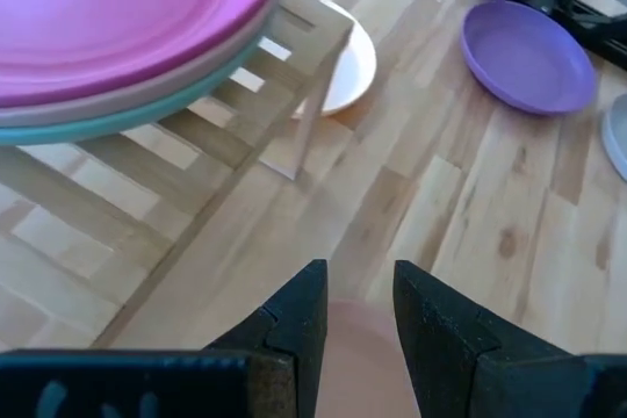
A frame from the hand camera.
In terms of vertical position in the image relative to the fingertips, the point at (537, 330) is further down.
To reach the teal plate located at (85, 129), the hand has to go left.
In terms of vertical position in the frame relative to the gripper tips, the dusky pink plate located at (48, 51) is further up.
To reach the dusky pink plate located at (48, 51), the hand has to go left.
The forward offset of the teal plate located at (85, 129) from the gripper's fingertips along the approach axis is 3 cm.
